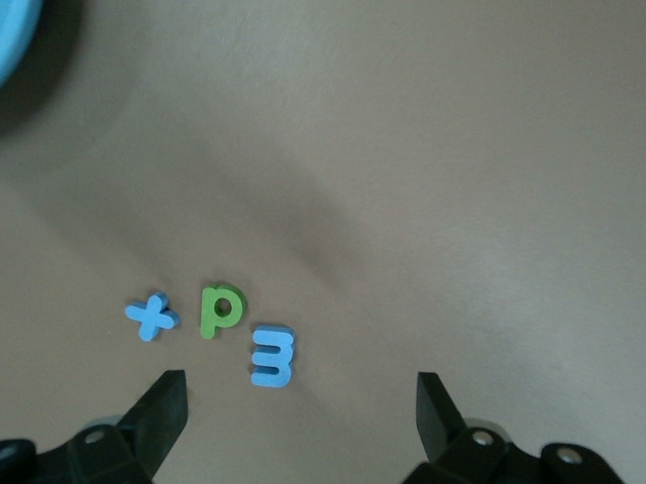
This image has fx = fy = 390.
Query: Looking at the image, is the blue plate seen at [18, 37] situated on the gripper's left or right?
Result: left
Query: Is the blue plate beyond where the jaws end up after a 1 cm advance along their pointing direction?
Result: Yes
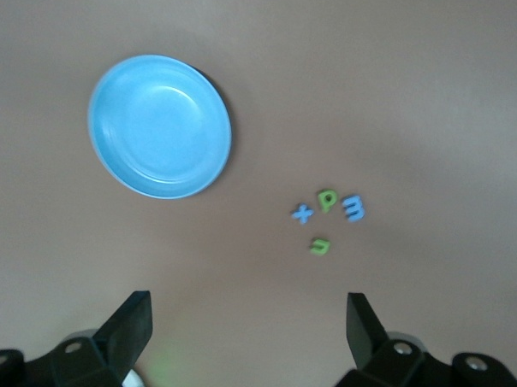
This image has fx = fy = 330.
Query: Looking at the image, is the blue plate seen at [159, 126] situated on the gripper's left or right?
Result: left
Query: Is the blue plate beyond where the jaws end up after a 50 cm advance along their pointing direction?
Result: No
